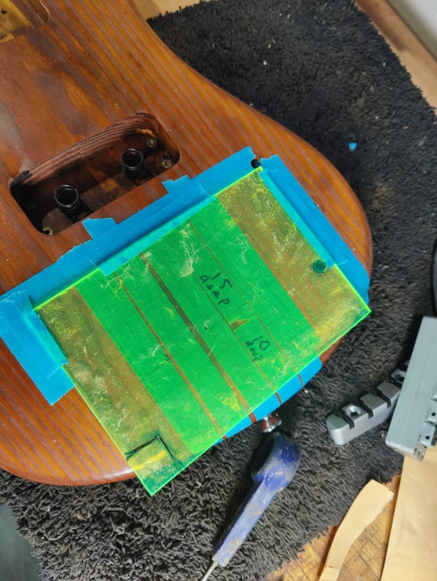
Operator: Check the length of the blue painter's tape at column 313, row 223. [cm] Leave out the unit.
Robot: 9.7
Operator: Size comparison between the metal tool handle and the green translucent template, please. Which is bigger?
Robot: green translucent template
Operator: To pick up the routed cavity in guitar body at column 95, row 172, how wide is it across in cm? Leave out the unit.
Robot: 3.7
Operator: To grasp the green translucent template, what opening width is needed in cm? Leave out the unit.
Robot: 9.9
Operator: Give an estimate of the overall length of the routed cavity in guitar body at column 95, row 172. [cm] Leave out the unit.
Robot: 9.2
